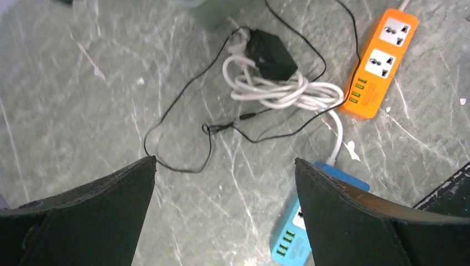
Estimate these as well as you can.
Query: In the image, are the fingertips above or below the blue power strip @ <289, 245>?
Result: Above.
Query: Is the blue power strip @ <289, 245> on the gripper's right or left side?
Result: Right.
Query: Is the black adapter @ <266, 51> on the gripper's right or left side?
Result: Right.
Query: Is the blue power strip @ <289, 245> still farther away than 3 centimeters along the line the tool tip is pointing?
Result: No.
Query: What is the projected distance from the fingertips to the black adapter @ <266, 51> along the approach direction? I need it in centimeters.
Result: About 21.3 centimeters.
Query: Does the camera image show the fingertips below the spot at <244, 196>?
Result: No.
